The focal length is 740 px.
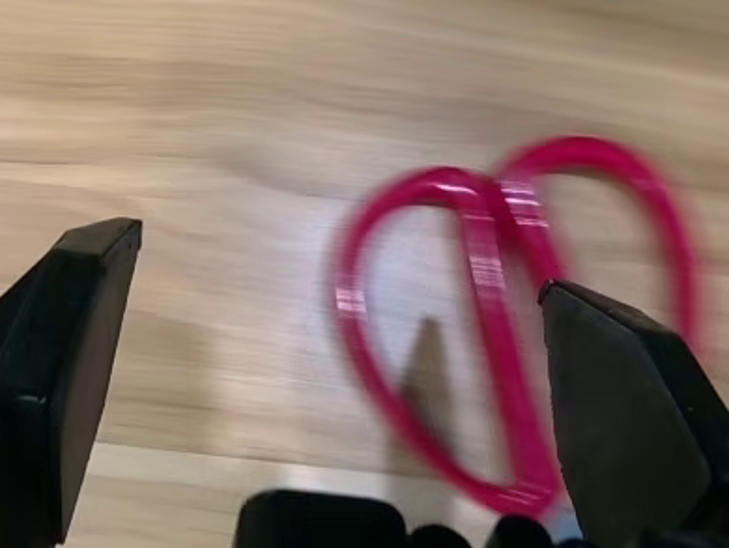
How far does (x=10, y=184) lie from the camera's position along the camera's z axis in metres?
0.16

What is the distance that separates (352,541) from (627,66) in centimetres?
14.6

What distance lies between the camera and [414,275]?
164 millimetres

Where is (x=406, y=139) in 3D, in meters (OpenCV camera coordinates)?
(0.009, -0.031, 0.168)

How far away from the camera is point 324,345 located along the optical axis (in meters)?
0.16

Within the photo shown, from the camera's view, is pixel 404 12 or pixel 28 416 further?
pixel 404 12

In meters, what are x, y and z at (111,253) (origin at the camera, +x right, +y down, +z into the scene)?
(-0.036, -0.003, 0.102)

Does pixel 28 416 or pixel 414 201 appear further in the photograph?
pixel 414 201

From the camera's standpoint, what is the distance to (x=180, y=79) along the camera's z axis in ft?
0.55

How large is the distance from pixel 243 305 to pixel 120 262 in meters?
0.05

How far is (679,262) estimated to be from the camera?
16.8 cm

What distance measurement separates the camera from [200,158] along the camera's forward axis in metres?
0.17

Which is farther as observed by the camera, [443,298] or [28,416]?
[443,298]

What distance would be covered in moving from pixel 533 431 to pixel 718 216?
6.4 cm

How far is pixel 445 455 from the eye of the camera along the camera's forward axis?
0.513 feet

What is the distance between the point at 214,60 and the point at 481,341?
0.09 meters

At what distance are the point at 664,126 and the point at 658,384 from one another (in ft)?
0.32

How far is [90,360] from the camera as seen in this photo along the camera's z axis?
0.09 meters

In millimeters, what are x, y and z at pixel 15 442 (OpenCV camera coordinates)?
(-38, 18, 77)

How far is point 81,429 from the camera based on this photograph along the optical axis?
0.09 m
